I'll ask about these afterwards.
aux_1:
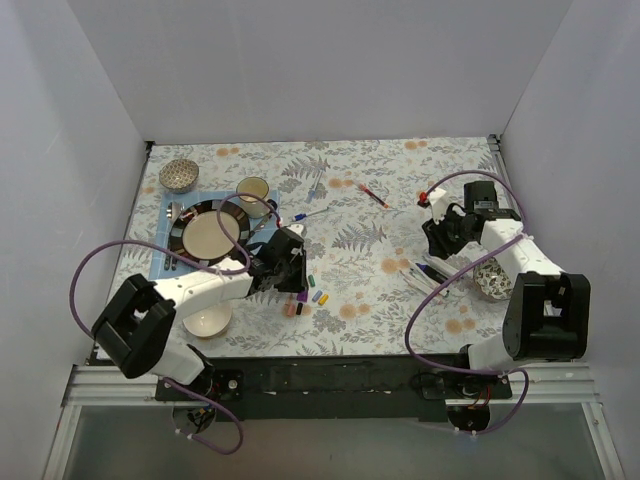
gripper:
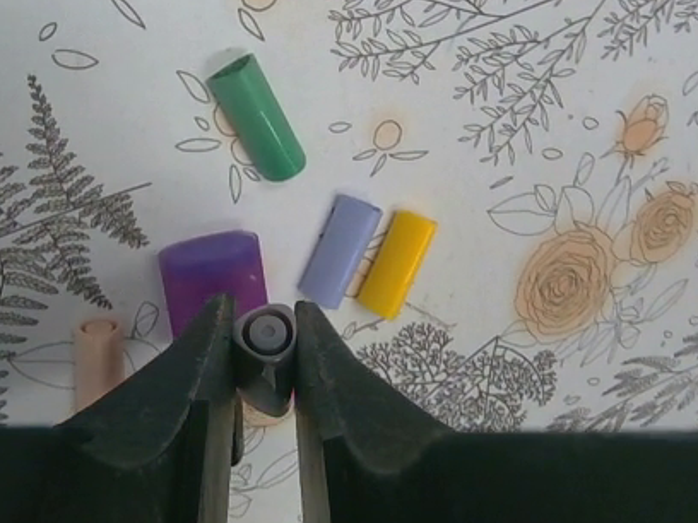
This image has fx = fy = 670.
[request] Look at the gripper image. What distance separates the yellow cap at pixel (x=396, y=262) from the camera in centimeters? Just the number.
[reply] 19.0
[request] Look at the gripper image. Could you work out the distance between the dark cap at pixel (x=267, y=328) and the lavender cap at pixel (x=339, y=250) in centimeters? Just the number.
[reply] 6.6
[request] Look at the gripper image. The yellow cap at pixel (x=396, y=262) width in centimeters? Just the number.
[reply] 1.2
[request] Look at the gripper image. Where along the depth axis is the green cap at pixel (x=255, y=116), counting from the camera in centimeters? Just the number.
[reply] 16.2
